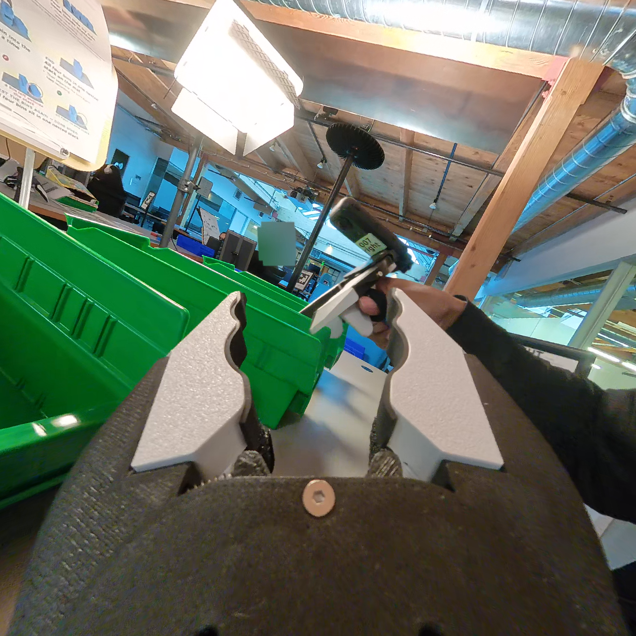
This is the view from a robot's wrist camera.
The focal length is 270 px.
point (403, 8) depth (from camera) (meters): 1.54
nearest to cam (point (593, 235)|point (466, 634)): point (466, 634)
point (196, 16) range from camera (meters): 2.52
